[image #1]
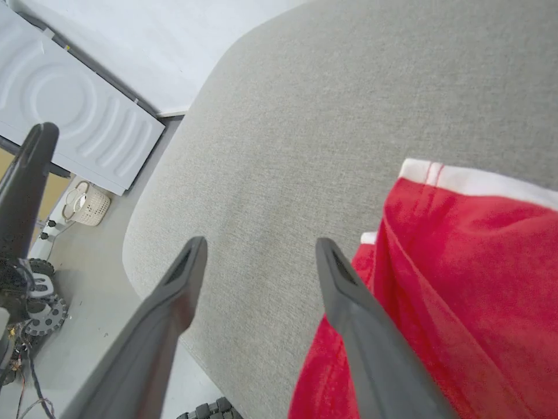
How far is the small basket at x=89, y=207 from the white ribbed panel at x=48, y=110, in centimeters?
It comes to 54 cm.

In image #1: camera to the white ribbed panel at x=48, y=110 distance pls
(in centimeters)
It's 118 cm away.

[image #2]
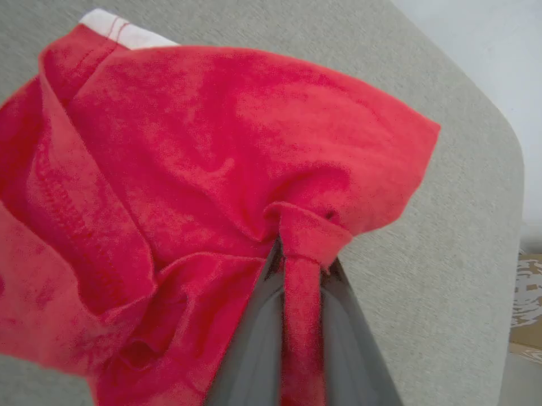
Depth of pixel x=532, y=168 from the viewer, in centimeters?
Depth: 49 cm.

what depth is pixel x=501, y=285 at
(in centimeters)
Its depth is about 27 cm.

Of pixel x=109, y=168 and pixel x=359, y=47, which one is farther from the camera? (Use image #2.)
Pixel x=359, y=47 is farther.

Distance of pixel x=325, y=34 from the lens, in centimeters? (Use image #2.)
That's 22 cm.

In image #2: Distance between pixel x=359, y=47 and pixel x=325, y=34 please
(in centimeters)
Estimated: 3 cm.

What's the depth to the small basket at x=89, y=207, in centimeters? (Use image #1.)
The depth is 150 cm.

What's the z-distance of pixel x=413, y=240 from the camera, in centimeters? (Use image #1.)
Its depth is about 14 cm.

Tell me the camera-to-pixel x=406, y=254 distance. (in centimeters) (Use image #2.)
Approximately 23 cm.

